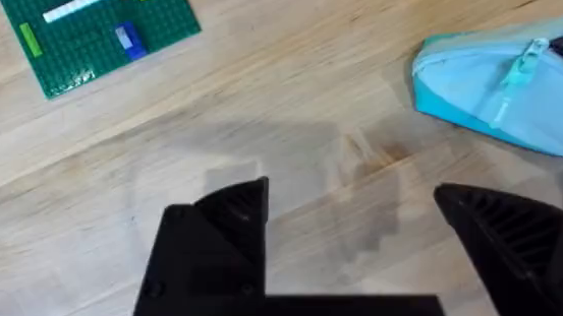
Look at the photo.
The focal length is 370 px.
What's the straight distance from the point at column 528, row 192 over to the point at column 481, row 301 in inches? A rough figure will do.
5 inches
Quick one: depth of the bag seen at column 506, row 86 in inches? A rough figure will do.
12 inches
Based on this photo, what's the distance between the point at column 174, row 106 and the bag seen at column 506, row 86 in inches? A rough figure will do.
11 inches
Tell me how far it is between the point at column 456, row 147 and the point at column 289, row 178. Measure in inches. A rough figure will do.
7 inches
From where this photo was taken, how far away is the point at column 481, row 301 in inches? A rough figure will do.
15 inches
